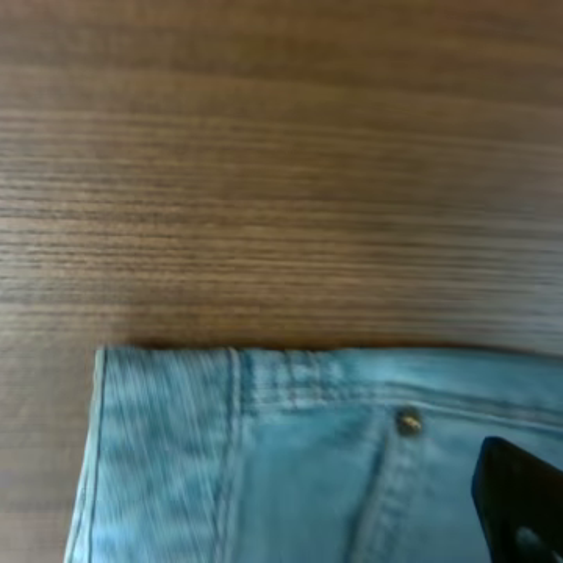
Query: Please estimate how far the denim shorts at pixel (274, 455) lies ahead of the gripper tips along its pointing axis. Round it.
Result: 5 cm or so.
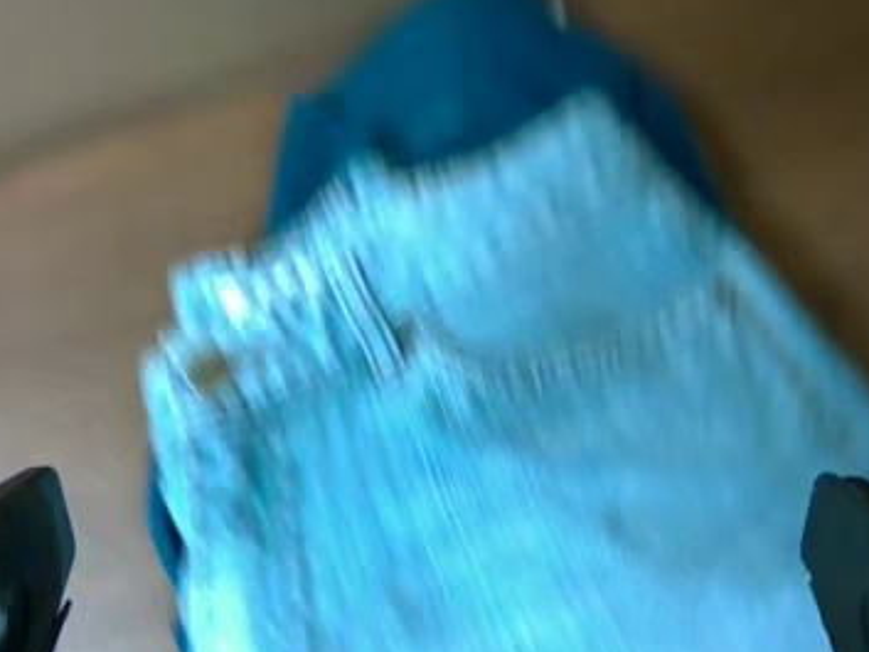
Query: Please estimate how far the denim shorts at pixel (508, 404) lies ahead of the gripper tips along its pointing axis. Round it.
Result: 16 cm or so.
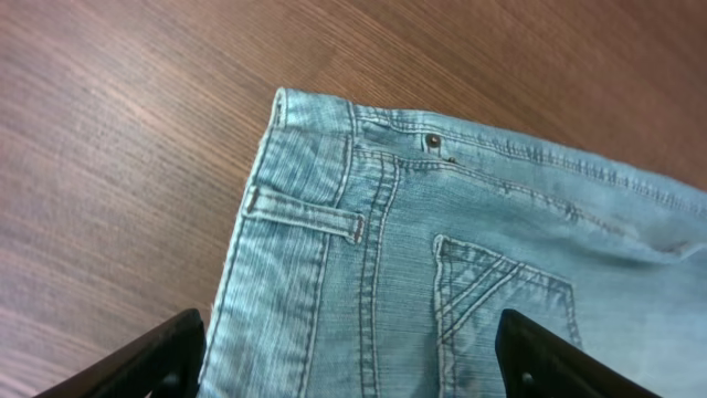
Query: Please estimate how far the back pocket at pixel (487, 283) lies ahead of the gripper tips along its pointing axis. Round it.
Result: 8 cm or so.
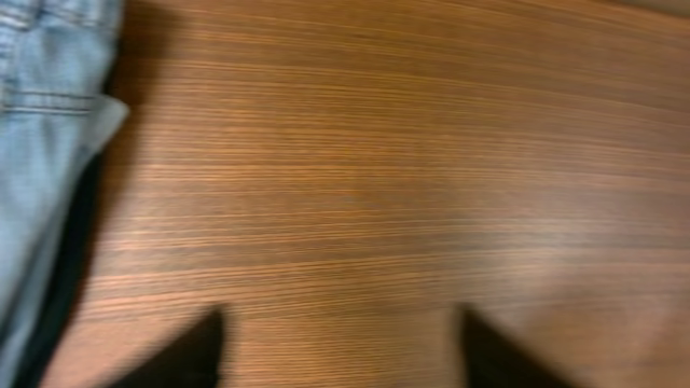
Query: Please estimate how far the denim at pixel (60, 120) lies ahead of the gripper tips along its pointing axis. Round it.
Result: 10 cm or so.
